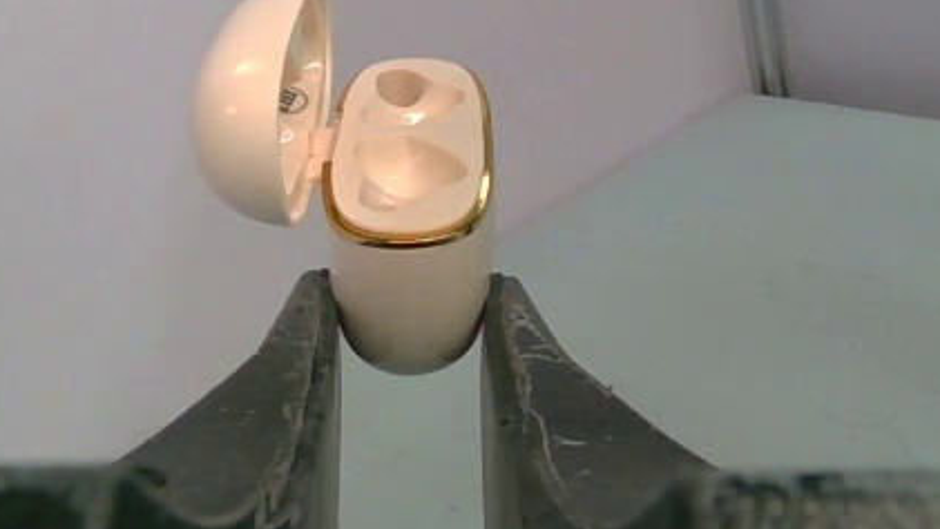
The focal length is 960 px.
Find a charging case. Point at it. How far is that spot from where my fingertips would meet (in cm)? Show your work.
Where the fingertips would meet: pixel (424, 293), depth ≈ 14.9 cm
Charging case: pixel (396, 155), depth ≈ 13.1 cm
Ahead = object depth − fingertip depth = 13.1 − 14.9 = -1.8 cm
Right of the fingertips ≈ -0.3 cm
Down from the fingertips ≈ -2.1 cm
Distance = √(ahead² + right² + down²) = √((-1.8)² + (-0.3)² + (-2.1)²) = 2.8 cm
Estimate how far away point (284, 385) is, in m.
0.098
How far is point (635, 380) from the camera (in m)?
0.652
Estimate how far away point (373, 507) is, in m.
0.611
